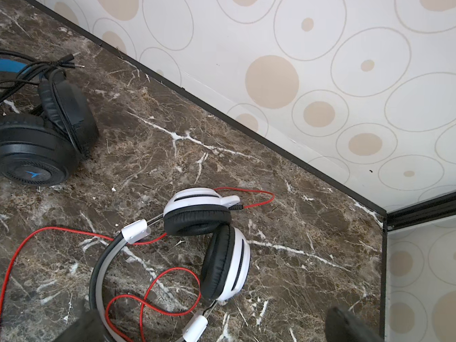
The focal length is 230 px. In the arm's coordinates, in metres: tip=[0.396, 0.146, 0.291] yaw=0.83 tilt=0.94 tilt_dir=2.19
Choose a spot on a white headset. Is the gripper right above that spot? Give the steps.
White headset: pixel (238, 259)
Going straight down, the gripper lands at: (160, 309)
Offset right in the picture ≈ 0.085 m
Offset up in the picture ≈ 0.054 m
Picture right, in the arm's axes = (cos(yaw), sin(yaw)) = (cos(0.83), sin(0.83)) = (0.675, 0.738)
Picture up, in the arm's axes = (-sin(yaw), cos(yaw)) = (-0.738, 0.675)
Move = offset right × picture right + offset up × picture up = 0.085 × (0.675, 0.738) + 0.054 × (-0.738, 0.675) = (0.018, 0.099) m
New position = tip + move = (0.396, 0.146) + (0.018, 0.099) = (0.414, 0.245) m
Distance to move = √(0.018² + 0.099²) = 0.101 m
Lined up (within 0.02 m)? 0.101 ≥ 0.02, so no
